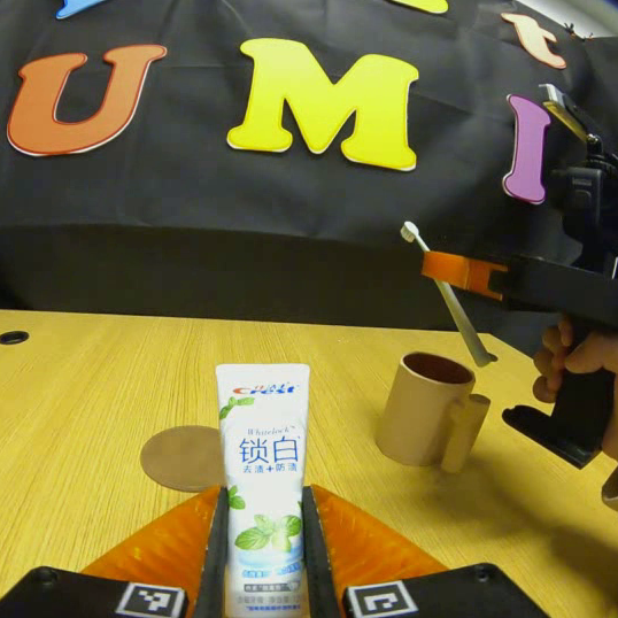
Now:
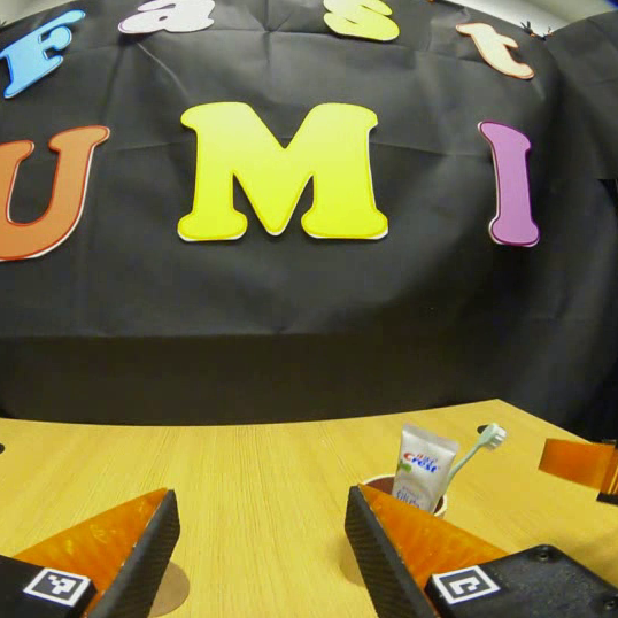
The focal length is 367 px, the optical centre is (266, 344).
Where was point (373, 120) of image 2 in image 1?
[415, 74]
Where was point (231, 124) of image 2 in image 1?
[287, 57]
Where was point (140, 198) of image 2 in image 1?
[192, 109]
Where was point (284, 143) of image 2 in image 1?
[333, 79]
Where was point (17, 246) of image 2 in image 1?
[62, 142]
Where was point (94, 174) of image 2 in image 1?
[149, 84]
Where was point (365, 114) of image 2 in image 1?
[409, 69]
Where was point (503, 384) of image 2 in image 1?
[497, 318]
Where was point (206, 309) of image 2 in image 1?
[245, 211]
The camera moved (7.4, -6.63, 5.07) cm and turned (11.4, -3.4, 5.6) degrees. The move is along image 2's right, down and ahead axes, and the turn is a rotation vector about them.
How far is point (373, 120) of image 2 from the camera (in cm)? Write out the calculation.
Match in image 1: (415, 74)
Lens distortion: too large to triangulate
Estimated depth ≈ 52.8 cm
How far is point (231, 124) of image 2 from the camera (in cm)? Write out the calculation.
Match in image 1: (287, 57)
Lens distortion: too large to triangulate
Estimated depth ≈ 51.9 cm
